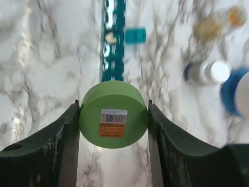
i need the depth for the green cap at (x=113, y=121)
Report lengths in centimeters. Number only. 14.0
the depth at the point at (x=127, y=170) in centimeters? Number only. 40.2
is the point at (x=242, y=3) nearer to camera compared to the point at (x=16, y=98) nope
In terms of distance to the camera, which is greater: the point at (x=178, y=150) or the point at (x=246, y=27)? point at (x=246, y=27)
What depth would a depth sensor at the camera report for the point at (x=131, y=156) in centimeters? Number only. 40.3
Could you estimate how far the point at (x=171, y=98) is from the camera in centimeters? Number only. 42.0
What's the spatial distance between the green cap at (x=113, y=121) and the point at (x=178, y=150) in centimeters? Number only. 7.7
